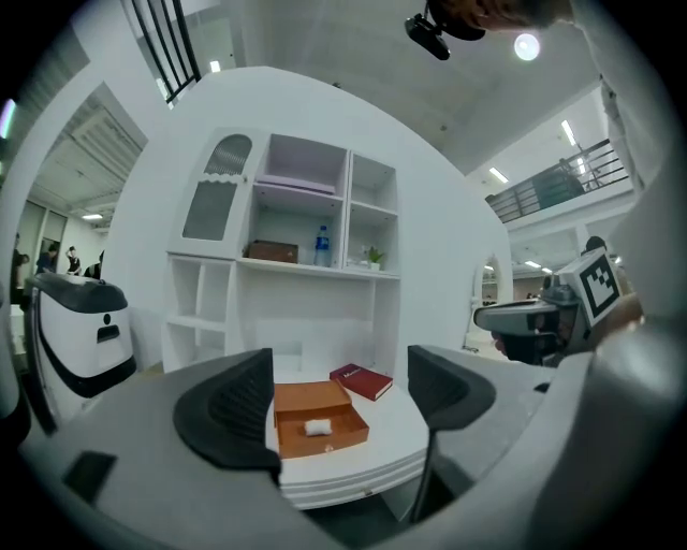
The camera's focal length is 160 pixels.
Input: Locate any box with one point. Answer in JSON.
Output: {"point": [310, 402]}
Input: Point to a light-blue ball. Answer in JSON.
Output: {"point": null}
